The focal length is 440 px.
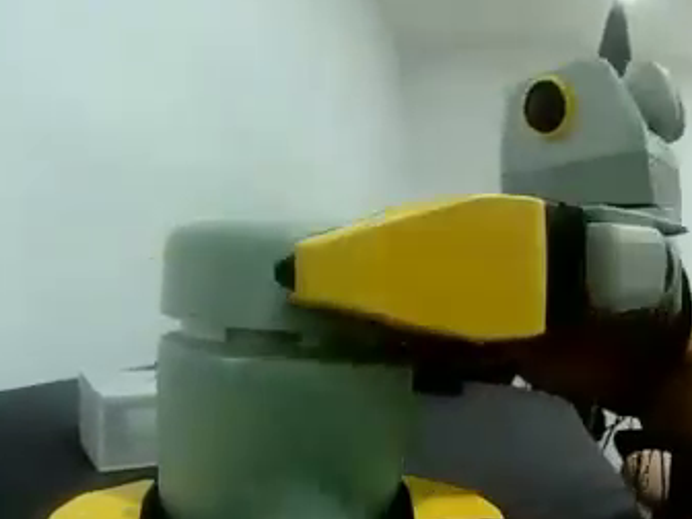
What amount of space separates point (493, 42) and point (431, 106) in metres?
0.592

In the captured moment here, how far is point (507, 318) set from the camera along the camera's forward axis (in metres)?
0.078

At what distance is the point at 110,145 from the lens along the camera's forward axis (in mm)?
574

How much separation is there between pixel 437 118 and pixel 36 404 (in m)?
2.505

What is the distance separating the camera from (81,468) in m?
0.258

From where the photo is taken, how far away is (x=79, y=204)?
1.724 feet

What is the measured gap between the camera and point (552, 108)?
0.158 metres

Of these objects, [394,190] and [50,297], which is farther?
[394,190]

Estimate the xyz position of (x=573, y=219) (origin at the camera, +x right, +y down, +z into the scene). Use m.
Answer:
(0.051, -0.010, 0.087)

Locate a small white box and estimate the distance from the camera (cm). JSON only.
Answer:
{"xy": [120, 414], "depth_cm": 27.3}

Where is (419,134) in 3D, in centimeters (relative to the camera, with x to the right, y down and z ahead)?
(45.4, -73.9, 251.5)

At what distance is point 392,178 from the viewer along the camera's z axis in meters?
2.198

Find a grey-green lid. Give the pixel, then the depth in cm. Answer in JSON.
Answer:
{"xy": [225, 277], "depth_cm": 7.7}

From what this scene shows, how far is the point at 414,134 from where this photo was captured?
2.519m

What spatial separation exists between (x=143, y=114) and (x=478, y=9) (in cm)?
212.1

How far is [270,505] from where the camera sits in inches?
2.85

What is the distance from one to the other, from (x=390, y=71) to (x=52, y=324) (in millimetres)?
2161

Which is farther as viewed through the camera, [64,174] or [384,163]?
[384,163]

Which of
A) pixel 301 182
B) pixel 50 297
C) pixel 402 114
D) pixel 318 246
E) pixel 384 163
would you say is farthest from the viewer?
pixel 402 114
